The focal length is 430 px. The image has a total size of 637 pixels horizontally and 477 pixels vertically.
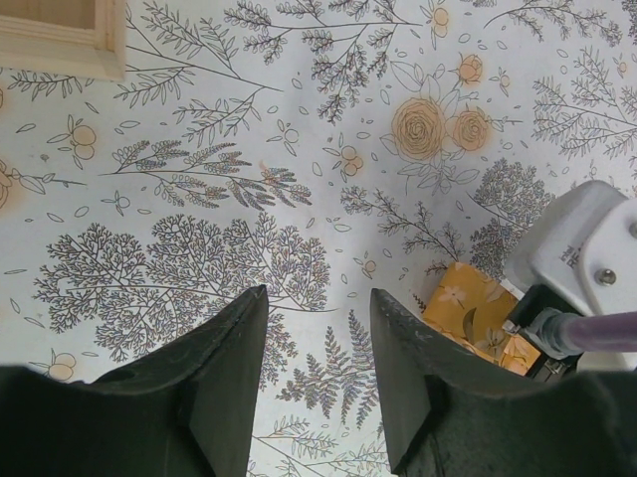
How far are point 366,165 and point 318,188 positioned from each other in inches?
1.35

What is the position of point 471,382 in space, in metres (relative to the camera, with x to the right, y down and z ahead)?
(0.025, 0.024, 0.069)

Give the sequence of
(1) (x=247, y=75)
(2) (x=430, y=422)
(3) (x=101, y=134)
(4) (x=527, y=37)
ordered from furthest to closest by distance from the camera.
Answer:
(4) (x=527, y=37), (1) (x=247, y=75), (3) (x=101, y=134), (2) (x=430, y=422)

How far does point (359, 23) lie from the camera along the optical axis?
9.91 inches

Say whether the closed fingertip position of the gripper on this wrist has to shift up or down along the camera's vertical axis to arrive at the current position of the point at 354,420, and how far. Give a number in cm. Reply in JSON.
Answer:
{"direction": "down", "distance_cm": 10.1}

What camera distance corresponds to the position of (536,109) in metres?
0.305

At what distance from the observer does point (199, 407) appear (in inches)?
2.61

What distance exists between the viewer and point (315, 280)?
0.856ft

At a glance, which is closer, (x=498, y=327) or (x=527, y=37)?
(x=498, y=327)

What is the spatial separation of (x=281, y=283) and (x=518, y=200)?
184 mm

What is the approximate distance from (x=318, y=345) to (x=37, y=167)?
0.179 m

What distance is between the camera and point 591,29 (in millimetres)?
314

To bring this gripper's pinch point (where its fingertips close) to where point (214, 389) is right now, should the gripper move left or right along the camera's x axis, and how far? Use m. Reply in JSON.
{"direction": "left", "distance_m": 0.017}

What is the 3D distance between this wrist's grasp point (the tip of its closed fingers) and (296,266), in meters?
0.108

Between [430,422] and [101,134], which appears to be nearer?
[430,422]

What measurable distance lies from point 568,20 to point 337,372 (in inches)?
11.70

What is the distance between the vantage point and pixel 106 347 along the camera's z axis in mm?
225

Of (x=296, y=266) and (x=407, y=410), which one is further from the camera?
(x=296, y=266)

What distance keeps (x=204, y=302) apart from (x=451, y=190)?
17.4 centimetres

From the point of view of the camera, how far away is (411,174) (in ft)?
0.904

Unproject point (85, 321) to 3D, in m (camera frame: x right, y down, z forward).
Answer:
(-0.121, 0.043, 0.220)

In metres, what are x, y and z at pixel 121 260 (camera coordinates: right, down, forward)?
(-0.102, 0.012, 0.222)

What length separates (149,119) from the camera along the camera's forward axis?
0.720 ft

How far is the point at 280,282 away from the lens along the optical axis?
0.254 m

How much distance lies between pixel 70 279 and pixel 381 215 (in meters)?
0.178

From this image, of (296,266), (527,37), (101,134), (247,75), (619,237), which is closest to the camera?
(619,237)

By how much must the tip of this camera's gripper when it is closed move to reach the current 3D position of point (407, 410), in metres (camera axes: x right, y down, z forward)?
(0.018, 0.012, -0.070)
